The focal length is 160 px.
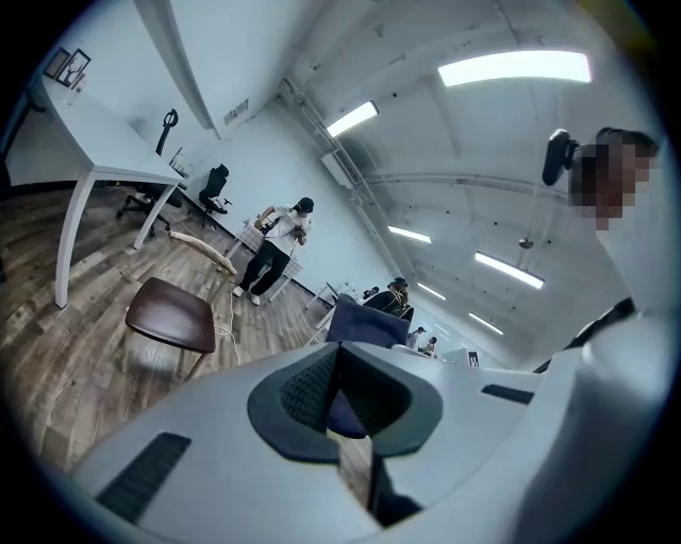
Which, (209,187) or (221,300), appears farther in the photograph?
(209,187)

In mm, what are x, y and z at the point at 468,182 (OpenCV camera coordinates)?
(2045, -1351, 1925)

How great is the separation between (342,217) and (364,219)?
2.167 feet

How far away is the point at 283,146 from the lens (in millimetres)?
3065

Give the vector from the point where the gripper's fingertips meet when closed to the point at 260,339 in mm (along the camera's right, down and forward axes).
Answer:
(-801, 677, 1357)

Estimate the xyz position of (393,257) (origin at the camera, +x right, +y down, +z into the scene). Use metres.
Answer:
(1.898, -0.364, 5.358)

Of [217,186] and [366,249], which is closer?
[217,186]

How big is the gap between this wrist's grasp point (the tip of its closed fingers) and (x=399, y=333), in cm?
9.5

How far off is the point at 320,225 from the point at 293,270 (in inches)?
87.47

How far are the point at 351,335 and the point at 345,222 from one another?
15.051 feet

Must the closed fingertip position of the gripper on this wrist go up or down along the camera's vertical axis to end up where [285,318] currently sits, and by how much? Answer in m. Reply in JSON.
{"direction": "down", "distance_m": 0.715}

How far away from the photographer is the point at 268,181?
324.5 centimetres

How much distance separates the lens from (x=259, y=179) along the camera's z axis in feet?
10.260

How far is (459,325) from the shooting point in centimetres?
461.9

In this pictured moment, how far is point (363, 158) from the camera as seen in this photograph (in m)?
3.294

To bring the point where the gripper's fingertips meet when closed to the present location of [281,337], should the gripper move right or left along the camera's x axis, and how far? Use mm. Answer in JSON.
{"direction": "left", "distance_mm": 698}

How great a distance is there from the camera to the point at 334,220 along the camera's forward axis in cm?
435.1

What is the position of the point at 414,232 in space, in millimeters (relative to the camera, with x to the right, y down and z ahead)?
(1664, -788, 3264)

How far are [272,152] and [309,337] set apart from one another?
390.1 centimetres

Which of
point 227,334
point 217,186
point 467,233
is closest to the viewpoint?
point 227,334

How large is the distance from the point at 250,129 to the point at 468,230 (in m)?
5.222

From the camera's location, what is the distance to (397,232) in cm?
371.2

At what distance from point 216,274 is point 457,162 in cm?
373.5

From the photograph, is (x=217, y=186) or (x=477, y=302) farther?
(x=477, y=302)

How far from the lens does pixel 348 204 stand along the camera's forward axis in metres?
4.374

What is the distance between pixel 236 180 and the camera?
2.903 meters

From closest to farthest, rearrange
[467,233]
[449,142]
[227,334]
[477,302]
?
[227,334]
[449,142]
[467,233]
[477,302]
